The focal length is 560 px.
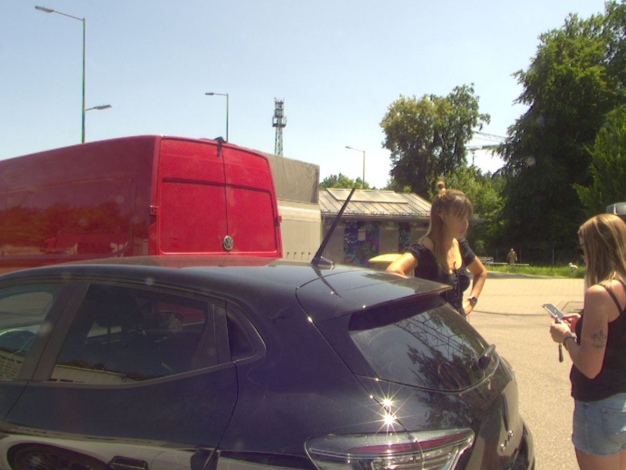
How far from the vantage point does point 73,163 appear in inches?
225

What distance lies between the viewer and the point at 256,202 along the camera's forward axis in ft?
19.5

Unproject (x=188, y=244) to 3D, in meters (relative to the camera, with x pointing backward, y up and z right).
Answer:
(-5.17, -0.09, -1.15)

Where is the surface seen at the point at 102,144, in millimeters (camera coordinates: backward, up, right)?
(-5444, 835, -2034)

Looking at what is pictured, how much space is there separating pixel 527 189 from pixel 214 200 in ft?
161

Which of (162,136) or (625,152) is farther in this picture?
(625,152)

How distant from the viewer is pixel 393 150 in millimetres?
68139

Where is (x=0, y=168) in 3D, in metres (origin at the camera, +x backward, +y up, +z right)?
(-6.69, 0.76, -3.71)

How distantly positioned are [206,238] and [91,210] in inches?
45.9

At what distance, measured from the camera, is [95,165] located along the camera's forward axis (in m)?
5.45

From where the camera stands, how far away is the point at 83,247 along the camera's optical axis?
543 centimetres

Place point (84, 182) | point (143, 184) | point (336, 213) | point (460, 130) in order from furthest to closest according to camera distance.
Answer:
point (460, 130)
point (336, 213)
point (84, 182)
point (143, 184)

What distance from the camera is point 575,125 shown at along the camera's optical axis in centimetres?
5194

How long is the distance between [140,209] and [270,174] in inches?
65.7

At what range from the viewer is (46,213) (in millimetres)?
5886

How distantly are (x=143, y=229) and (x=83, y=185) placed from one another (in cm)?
108

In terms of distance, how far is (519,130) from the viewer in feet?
171

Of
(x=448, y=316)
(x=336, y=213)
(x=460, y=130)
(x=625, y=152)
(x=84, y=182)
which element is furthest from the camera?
(x=460, y=130)

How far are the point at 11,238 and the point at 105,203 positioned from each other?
1763mm

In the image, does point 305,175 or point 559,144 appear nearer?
point 305,175

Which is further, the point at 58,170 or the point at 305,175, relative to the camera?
the point at 305,175

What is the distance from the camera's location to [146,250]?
4.89 metres

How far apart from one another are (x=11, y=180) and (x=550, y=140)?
49.5 m
